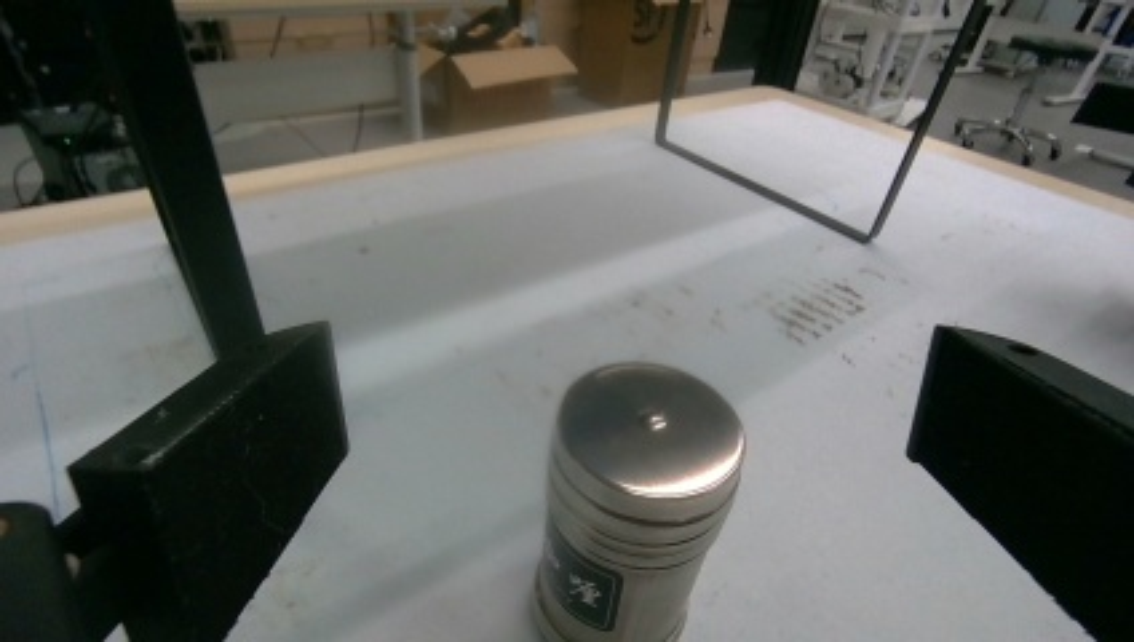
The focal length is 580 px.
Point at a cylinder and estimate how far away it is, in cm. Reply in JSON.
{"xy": [648, 445], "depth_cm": 11.8}
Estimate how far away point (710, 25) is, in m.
3.06
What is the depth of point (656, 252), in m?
0.34
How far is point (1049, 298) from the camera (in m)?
0.34
